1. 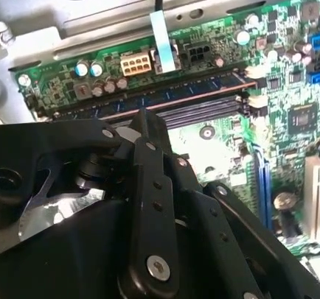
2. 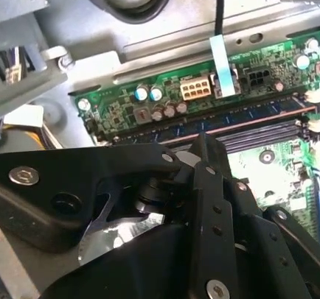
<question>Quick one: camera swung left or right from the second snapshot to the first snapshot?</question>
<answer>right</answer>
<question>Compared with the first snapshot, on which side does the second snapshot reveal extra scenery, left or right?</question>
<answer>left</answer>
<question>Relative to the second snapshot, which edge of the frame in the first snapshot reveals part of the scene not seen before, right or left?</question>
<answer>right</answer>
